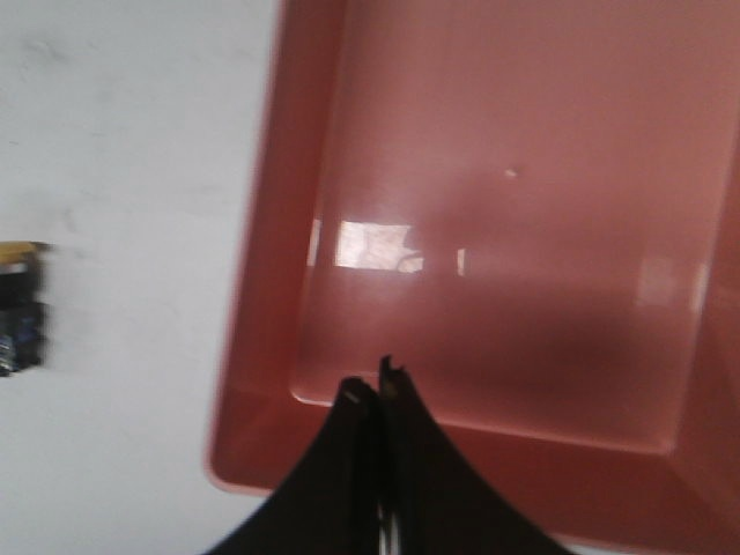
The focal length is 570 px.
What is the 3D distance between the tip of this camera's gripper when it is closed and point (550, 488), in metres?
0.18

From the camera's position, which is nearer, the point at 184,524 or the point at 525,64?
the point at 525,64

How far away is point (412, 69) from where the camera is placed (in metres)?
0.32

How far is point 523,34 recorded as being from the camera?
31.3cm

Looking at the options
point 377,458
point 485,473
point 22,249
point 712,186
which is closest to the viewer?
point 377,458

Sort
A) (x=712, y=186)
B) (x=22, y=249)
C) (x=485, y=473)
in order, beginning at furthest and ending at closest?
(x=22, y=249)
(x=712, y=186)
(x=485, y=473)

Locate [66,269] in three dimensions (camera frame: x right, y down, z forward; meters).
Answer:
(-0.182, 0.004, 0.350)

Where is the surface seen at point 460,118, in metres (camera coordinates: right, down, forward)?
(0.053, -0.081, 0.318)

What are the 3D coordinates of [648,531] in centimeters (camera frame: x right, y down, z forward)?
(11.6, 11.0, 23.7)

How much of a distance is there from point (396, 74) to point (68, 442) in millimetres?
296

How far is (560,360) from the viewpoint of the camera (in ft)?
1.04

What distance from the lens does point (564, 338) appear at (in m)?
0.32

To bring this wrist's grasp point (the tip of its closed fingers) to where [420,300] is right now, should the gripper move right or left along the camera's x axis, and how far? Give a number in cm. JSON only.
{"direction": "right", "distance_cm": 2.8}

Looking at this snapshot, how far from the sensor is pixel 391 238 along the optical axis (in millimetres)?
324

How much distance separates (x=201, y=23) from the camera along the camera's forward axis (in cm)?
33.3

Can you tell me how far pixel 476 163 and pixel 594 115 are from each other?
0.221 ft

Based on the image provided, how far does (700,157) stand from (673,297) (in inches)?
2.99

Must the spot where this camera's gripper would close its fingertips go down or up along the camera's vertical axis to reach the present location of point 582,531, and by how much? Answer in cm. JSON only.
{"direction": "down", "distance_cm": 7.5}

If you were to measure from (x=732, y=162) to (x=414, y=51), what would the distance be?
0.18m

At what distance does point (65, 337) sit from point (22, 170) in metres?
0.10

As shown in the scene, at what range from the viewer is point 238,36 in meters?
0.33

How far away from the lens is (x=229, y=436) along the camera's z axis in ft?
0.79

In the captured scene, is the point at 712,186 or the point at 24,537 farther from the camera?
the point at 24,537

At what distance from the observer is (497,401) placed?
1.052 ft

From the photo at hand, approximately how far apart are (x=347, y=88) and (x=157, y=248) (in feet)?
0.48

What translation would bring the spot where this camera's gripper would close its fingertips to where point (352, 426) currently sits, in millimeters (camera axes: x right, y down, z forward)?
(-5, -6, -25)

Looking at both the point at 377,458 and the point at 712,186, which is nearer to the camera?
the point at 377,458
